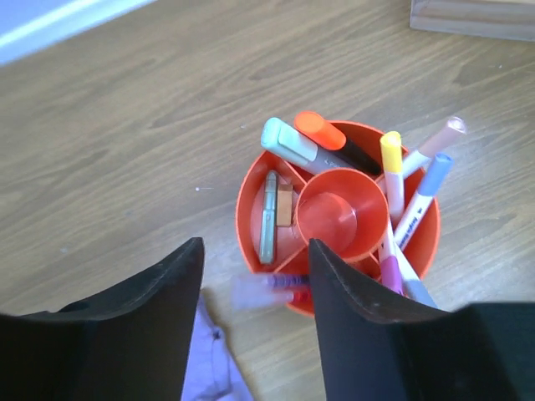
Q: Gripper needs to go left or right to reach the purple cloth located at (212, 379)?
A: left
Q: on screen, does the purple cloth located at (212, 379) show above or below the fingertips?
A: below
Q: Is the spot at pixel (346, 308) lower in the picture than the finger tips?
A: yes
